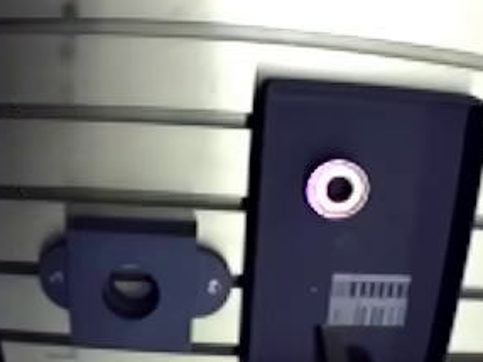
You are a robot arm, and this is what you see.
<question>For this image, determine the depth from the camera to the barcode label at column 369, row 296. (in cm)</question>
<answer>around 40.5 cm</answer>
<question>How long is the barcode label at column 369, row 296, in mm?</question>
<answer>around 49 mm</answer>
